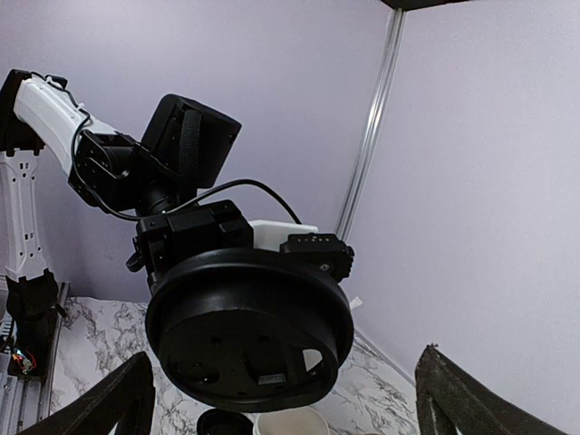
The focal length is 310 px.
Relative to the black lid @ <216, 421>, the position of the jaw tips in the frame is higher.
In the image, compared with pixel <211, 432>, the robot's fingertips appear higher.
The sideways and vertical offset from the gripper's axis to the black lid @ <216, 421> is 10.1 cm to the left and 36.8 cm down.
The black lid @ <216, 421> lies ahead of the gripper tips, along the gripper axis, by 15.8 cm.
